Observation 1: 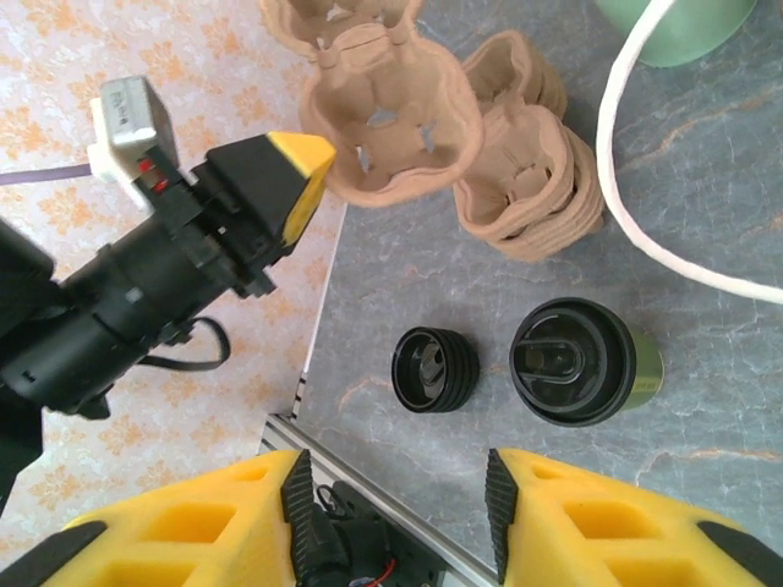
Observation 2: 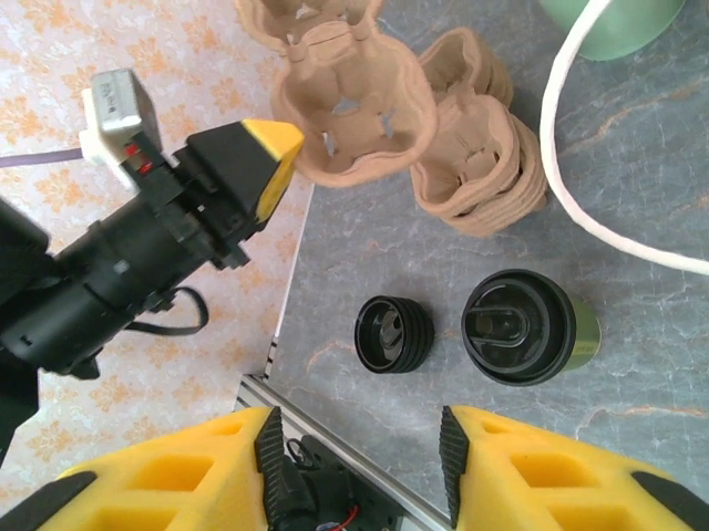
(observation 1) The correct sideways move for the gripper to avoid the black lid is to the left.
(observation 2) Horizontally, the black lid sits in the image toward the right.
